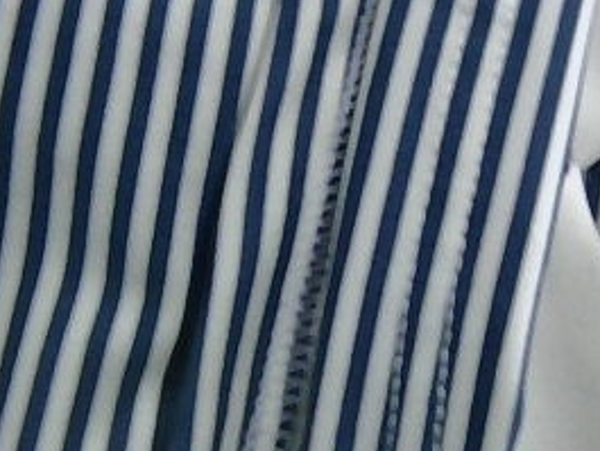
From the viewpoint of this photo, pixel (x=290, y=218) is 0.158 m away.
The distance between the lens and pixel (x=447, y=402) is 0.147 m.
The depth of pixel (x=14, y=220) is 0.157 m.
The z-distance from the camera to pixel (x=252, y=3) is 0.164 m.
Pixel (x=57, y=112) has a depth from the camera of 0.158 m.
